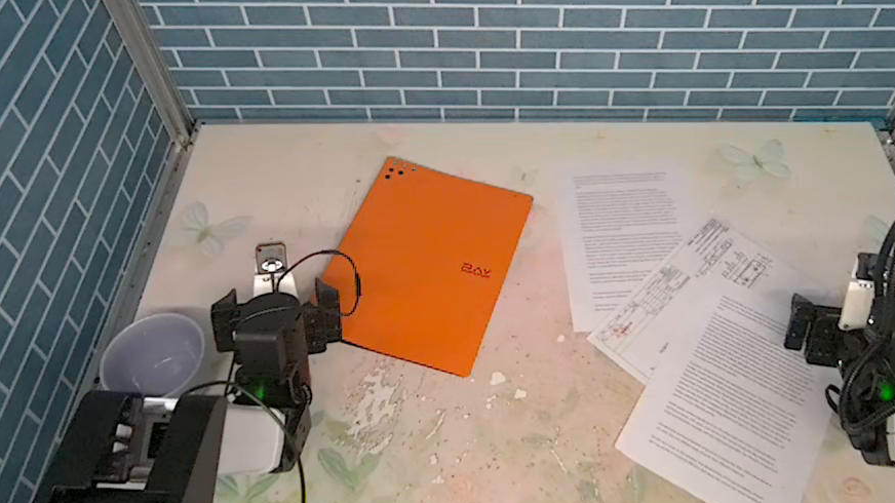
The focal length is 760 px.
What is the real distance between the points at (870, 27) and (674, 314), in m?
0.54
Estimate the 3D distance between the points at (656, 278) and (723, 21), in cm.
40.1
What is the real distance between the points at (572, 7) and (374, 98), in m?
0.36
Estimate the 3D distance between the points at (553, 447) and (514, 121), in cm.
57.7
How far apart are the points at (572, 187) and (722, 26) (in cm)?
33.0
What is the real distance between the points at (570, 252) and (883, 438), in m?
0.49
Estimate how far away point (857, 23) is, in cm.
113.1
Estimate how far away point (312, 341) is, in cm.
87.4
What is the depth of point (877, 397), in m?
0.76
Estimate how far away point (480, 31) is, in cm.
113.8
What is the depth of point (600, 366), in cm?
96.6
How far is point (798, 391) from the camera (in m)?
0.95
